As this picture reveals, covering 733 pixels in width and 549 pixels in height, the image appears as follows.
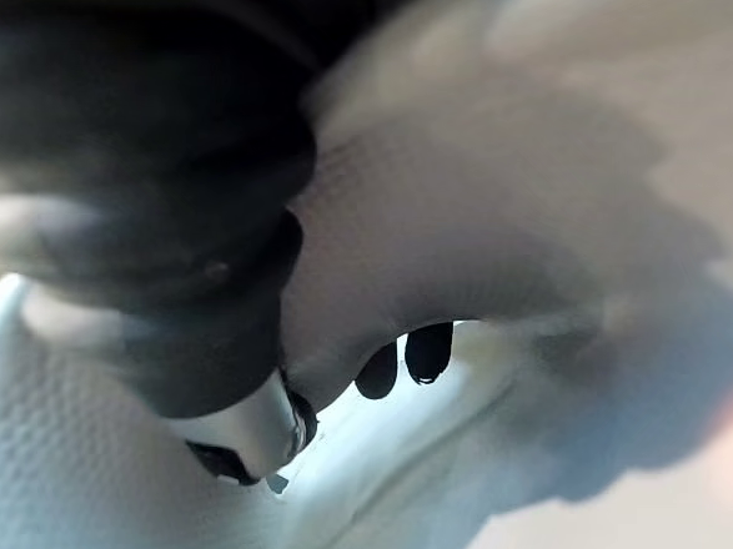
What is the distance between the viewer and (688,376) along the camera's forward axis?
0.345 ft

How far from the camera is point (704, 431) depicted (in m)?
0.097

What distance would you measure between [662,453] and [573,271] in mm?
53

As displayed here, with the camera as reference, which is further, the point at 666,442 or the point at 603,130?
the point at 666,442

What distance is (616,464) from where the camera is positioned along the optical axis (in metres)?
0.106

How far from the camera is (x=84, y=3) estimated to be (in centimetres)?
3.2

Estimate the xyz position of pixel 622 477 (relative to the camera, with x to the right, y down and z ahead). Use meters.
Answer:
(0.069, 0.055, 0.103)

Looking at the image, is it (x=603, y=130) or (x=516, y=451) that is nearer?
(x=603, y=130)

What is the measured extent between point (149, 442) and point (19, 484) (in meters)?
0.022

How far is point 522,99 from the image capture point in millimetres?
66

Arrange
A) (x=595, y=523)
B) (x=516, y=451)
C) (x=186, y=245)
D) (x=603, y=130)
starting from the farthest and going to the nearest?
1. (x=516, y=451)
2. (x=595, y=523)
3. (x=603, y=130)
4. (x=186, y=245)

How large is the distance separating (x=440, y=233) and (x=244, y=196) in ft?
0.174

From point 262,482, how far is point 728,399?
0.429ft

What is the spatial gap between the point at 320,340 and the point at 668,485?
9.6cm

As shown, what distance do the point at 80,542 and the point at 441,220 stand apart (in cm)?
9.9

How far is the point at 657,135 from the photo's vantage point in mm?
76

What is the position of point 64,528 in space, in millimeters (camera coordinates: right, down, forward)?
(-56, 47, 64)

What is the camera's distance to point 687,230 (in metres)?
0.093

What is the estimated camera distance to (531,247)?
0.101 metres

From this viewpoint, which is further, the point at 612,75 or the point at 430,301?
the point at 430,301

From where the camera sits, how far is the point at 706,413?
0.099m

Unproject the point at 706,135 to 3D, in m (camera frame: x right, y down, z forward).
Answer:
(0.065, -0.026, 0.075)

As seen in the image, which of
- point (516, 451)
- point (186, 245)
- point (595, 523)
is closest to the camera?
point (186, 245)
